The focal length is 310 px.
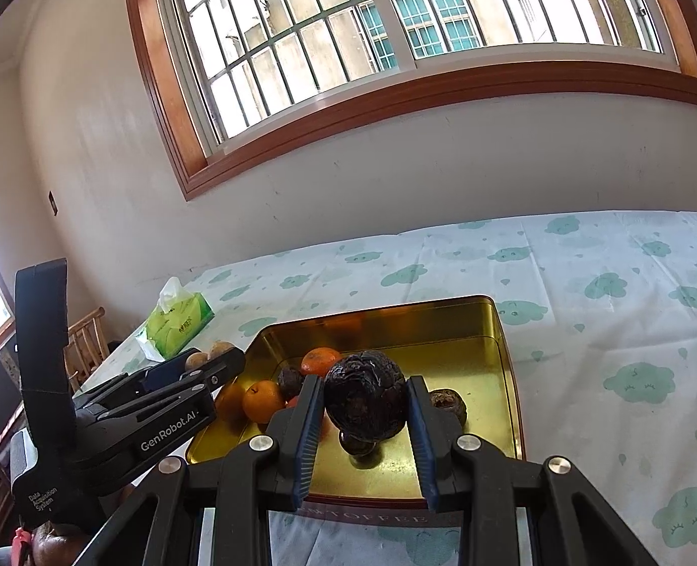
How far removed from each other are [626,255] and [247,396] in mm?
488

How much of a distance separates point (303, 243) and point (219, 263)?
0.381 m

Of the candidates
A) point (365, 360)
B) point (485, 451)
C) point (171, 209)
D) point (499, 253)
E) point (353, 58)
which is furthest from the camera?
point (171, 209)

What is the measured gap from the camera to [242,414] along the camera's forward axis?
0.269 meters

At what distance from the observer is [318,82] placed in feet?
2.610

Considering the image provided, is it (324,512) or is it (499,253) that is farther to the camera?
(499,253)

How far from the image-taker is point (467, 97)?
1.610 feet

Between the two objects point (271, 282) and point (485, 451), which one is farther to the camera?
point (271, 282)

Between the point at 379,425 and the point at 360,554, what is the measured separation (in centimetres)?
12.1

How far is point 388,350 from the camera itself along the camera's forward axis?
0.301 meters

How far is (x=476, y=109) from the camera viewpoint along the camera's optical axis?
50.2cm

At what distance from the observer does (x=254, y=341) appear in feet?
1.018

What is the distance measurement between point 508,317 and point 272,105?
963mm

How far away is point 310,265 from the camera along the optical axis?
58.7 cm

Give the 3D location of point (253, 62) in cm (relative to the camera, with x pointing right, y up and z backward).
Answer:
(-32.8, 74.5, -81.3)

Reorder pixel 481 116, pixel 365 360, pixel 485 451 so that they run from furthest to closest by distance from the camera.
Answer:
1. pixel 481 116
2. pixel 365 360
3. pixel 485 451

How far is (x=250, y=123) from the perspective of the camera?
0.946 m

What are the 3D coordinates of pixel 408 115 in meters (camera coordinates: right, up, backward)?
(0.119, 0.347, -0.564)

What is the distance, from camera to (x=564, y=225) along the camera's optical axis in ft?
1.320

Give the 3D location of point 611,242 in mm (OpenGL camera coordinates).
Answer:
(373, 66, -323)

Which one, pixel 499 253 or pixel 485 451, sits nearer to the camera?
pixel 485 451

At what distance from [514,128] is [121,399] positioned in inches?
27.31

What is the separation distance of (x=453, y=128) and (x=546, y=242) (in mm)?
308
